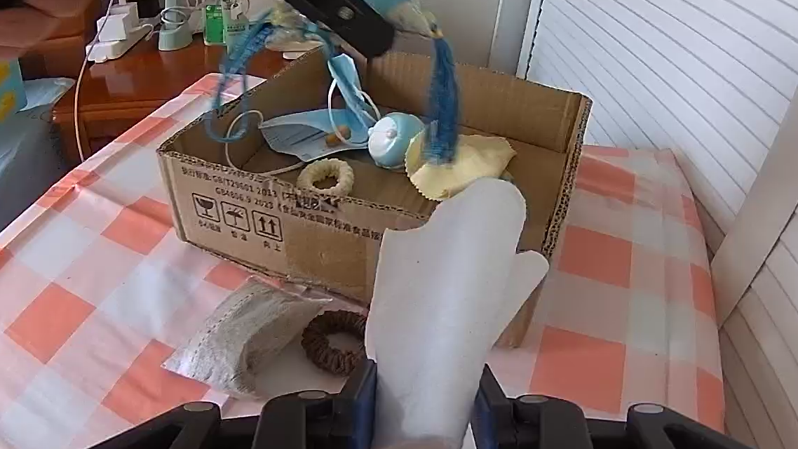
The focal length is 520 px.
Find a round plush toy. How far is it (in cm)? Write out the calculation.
Position in the image: (389, 140)
Opposite edges: (378, 165), (405, 113)
Size in pixels = sqrt((405 - 378)**2 + (165 - 113)**2) = 59 px
Real size ~ 4.3 cm
Depth = focal length * real size / size in pixels = 520 * 4.3 / 59 = 37.9 cm
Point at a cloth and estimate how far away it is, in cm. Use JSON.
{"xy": [89, 290], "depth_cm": 30.5}
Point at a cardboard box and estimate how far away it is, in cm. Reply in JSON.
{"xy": [280, 229], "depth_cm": 30.0}
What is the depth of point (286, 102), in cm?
42.5
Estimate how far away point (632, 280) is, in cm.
36.1
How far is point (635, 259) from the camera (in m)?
0.380
